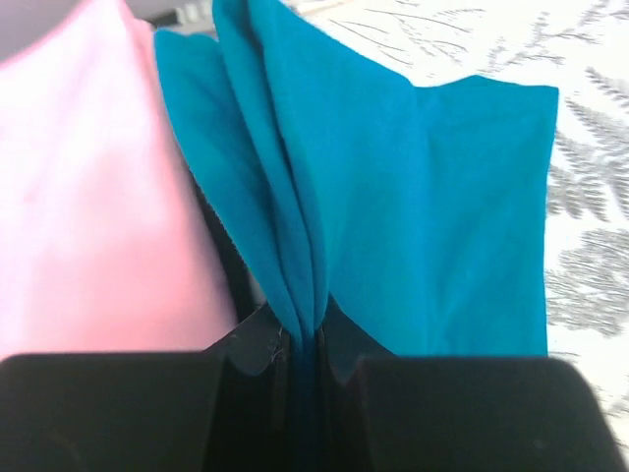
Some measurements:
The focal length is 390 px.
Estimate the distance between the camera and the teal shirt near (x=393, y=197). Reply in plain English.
The teal shirt near (x=393, y=197) is at a depth of 0.189 m.
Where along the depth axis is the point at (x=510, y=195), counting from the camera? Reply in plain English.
From the look of it, the point at (x=510, y=195) is 0.210 m from the camera.
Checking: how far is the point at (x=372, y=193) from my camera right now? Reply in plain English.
The point at (x=372, y=193) appears at a camera distance of 0.184 m.
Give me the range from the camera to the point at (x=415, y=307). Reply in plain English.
The point at (x=415, y=307) sits 0.184 m from the camera.
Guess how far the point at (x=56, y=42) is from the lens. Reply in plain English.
The distance from the camera to the point at (x=56, y=42) is 0.210 m.
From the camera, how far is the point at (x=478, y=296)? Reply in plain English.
The distance between the lens and the point at (x=478, y=296) is 0.202 m.
